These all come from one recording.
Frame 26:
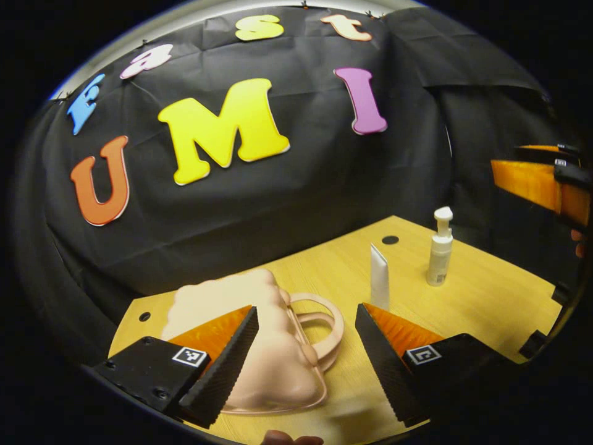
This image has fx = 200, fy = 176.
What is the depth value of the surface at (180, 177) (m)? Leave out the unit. 0.491
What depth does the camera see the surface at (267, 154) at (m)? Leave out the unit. 0.541
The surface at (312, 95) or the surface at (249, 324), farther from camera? surface at (312, 95)
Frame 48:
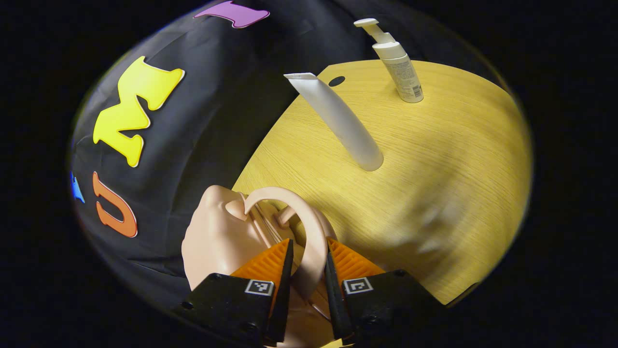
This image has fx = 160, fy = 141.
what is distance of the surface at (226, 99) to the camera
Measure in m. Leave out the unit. 0.358
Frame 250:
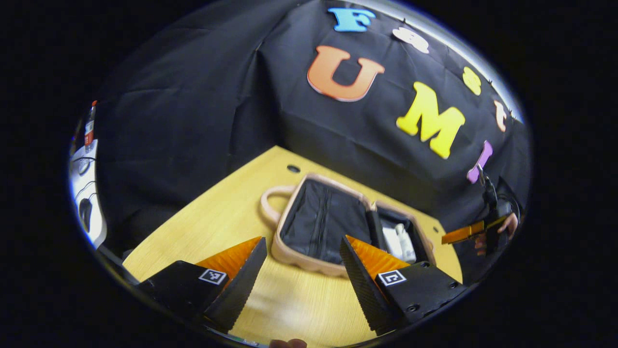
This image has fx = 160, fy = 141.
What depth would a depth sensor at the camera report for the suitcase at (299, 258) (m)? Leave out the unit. 0.208
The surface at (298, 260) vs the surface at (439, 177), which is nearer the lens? surface at (298, 260)
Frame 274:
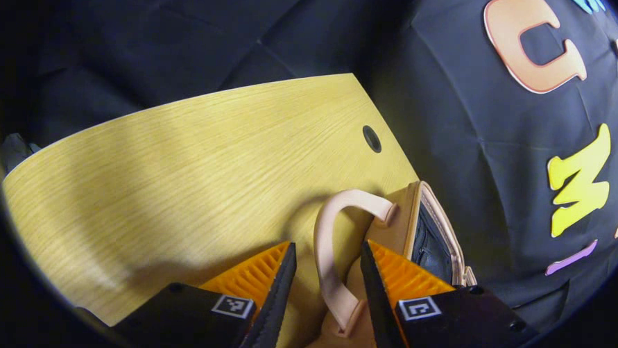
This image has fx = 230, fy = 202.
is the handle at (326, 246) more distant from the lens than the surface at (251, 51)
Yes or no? no
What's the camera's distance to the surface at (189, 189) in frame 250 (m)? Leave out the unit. 0.541
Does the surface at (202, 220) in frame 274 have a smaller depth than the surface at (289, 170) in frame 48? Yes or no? yes
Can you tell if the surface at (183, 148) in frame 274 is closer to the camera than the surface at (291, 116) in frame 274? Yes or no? yes
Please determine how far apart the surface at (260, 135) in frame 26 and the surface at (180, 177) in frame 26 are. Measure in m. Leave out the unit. 0.276
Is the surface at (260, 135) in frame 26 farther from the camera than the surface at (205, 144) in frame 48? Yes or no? yes
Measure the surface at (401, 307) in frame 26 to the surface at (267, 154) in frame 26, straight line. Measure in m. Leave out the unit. 0.561
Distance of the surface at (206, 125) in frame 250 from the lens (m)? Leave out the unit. 0.473
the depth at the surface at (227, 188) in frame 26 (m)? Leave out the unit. 0.540
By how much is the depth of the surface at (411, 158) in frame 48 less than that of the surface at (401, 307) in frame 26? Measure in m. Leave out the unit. 0.129
